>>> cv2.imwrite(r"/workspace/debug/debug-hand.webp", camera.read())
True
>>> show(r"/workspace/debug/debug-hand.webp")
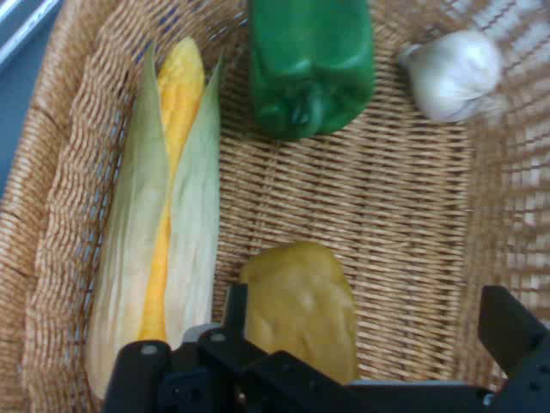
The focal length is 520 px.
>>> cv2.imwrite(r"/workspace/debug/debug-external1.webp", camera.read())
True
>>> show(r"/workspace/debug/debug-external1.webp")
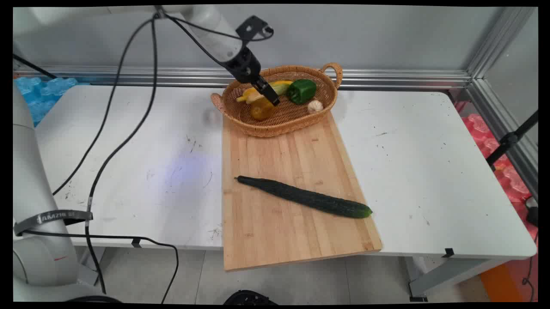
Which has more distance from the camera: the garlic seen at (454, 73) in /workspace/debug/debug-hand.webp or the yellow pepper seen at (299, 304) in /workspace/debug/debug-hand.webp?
garlic
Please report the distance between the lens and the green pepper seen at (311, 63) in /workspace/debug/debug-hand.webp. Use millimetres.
230
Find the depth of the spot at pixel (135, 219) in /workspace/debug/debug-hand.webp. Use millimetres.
227
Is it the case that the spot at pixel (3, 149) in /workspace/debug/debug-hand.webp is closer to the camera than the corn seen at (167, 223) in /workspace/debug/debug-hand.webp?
no
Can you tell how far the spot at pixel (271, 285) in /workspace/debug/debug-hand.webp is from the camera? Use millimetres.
232
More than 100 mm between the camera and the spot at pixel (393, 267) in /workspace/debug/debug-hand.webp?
yes
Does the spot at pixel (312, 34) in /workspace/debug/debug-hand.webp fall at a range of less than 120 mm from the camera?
no
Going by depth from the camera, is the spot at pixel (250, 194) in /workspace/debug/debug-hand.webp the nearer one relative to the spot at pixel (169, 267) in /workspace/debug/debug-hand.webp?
no
